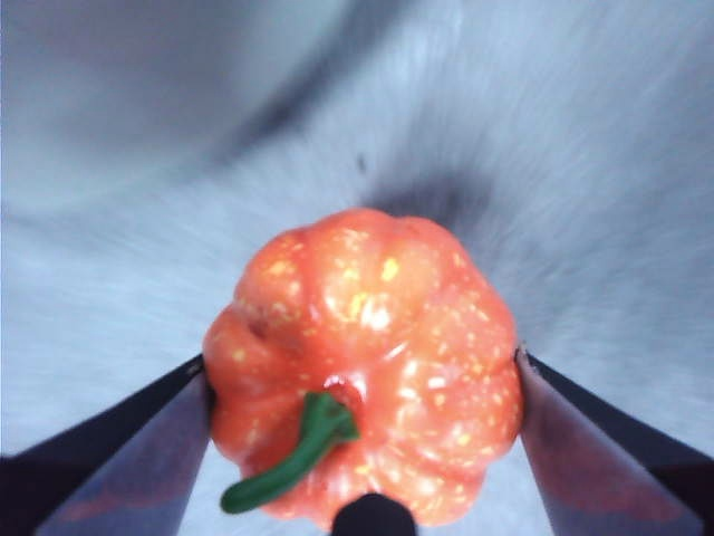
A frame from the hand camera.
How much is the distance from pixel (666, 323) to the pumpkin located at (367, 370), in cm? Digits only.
13
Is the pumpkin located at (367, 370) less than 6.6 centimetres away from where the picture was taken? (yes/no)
No.
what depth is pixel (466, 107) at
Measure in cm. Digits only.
18
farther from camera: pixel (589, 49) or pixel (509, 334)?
pixel (589, 49)
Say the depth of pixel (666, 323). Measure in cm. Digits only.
18
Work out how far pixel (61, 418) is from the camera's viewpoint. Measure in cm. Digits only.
21
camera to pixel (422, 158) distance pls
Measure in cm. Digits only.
18
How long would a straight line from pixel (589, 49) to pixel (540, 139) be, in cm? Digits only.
3
